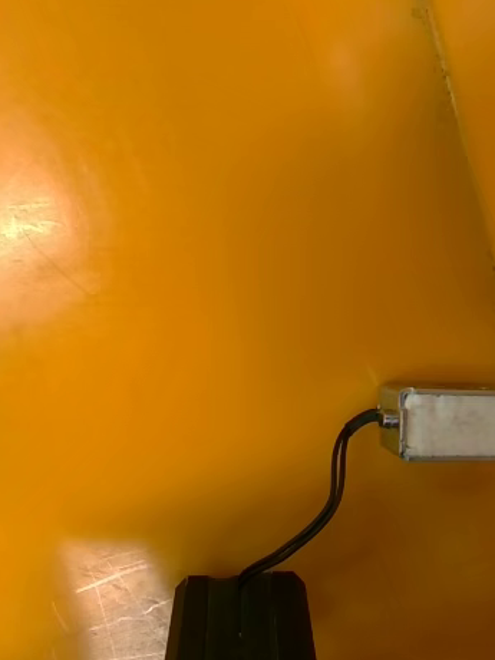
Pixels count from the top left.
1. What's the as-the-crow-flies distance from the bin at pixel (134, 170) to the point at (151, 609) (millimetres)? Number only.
77
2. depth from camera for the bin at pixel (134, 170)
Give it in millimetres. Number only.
85
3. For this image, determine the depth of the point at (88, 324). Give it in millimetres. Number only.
90
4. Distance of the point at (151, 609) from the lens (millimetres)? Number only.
102
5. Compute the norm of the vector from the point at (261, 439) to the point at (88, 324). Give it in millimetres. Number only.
34
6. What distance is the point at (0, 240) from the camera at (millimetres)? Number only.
86
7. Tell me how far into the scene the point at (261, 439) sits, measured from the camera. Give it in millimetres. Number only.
96
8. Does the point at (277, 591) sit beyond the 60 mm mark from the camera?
yes
